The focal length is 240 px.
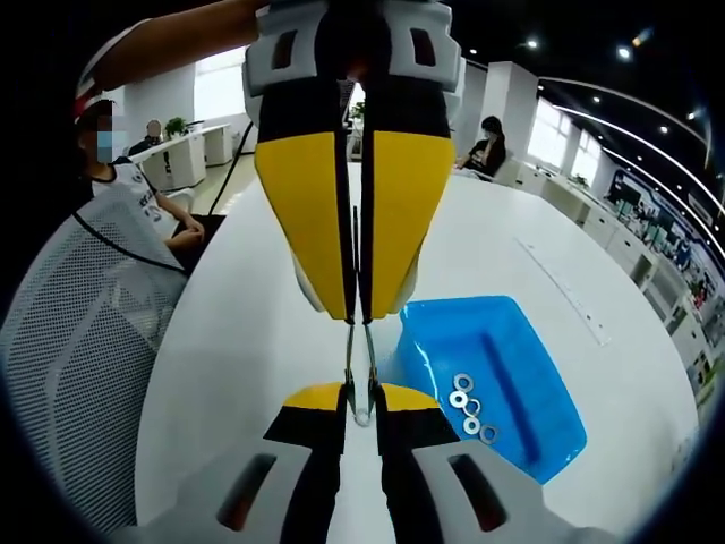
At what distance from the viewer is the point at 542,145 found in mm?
3276

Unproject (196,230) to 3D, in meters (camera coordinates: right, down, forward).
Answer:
(-0.593, -0.163, 0.682)

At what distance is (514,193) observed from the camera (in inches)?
30.78

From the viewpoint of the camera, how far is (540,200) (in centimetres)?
83.7

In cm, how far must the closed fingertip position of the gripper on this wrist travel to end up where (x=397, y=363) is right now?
8.2

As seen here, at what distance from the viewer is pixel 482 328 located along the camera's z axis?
226 millimetres

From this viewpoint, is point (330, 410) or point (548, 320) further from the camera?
point (548, 320)

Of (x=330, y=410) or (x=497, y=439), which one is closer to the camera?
(x=330, y=410)

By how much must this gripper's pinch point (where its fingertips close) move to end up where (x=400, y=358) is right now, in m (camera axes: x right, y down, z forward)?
(0.027, 0.010, 0.075)

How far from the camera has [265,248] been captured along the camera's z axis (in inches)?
12.24

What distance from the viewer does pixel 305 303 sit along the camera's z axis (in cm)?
24.4

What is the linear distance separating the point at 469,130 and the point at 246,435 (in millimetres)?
4731

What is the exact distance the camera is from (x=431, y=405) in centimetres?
8.1

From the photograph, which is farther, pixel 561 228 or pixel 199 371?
pixel 561 228

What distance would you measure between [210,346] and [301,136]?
0.694 ft

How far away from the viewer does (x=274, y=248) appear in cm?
31.4

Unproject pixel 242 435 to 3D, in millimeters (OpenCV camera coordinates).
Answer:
(-90, 117, 131)

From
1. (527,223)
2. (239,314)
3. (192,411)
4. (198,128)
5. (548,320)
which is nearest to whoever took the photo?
(192,411)

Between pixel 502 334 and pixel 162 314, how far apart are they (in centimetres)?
37.3

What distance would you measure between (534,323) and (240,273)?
0.38 metres

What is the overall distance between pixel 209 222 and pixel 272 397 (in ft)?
2.75

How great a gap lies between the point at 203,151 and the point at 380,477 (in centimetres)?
390.0

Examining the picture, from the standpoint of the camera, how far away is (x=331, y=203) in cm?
5.4

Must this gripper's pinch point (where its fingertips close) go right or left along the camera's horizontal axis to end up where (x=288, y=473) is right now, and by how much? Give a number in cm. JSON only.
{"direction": "left", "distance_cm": 2.4}

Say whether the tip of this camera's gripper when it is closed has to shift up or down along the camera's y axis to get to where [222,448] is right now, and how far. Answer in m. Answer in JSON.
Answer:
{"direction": "down", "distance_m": 0.064}

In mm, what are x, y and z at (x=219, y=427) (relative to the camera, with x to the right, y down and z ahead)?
(-111, 115, 130)

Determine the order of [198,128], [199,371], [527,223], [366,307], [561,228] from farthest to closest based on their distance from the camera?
[198,128] → [561,228] → [527,223] → [199,371] → [366,307]
